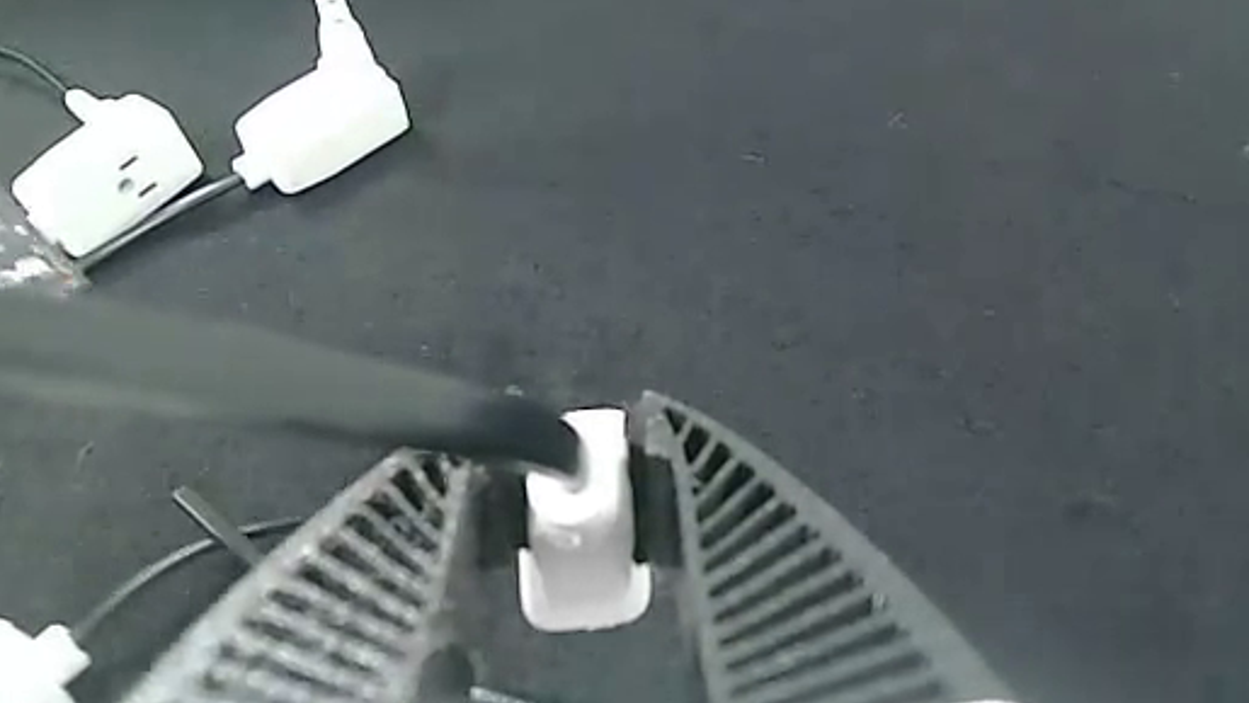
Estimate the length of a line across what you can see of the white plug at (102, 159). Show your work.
Physical size ≈ 5.0 cm
Edge pixels: (30, 217), (165, 110)
Apparent size = sqrt((165 - 30)^2 + (217 - 110)^2) = 172 px
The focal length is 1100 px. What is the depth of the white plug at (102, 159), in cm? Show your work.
Distance from the camera = focal length * physical size / apparent size = 1100 * 5.0 / 172 = 32.0 cm
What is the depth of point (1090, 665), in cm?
22.5
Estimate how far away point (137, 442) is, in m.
0.288
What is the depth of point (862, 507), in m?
0.253
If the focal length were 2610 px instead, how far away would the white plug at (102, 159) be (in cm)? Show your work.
Distance from the camera = focal length * physical size / apparent size = 2610 * 5.0 / 172 = 75.9 cm
